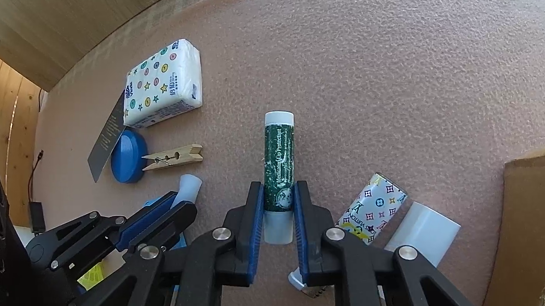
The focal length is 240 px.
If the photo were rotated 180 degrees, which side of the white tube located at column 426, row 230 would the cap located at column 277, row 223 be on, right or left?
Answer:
right
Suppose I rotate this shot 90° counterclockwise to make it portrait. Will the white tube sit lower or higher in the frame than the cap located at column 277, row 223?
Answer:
higher
